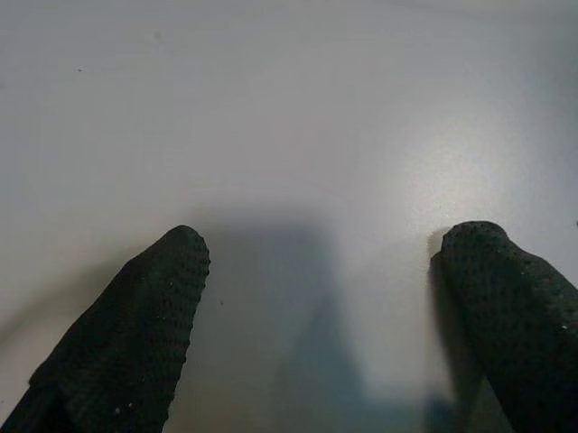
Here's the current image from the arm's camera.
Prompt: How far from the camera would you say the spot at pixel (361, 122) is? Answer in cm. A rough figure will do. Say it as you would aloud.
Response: twelve centimetres

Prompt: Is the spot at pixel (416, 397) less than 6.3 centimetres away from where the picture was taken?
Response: no

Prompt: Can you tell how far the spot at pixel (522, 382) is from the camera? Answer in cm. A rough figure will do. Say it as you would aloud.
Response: seven centimetres

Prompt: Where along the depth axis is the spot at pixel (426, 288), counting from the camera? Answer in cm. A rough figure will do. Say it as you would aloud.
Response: ten centimetres

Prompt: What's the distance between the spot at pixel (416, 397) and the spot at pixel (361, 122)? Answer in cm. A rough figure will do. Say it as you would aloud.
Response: eight centimetres

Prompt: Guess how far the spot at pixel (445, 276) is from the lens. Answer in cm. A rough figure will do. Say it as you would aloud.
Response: ten centimetres

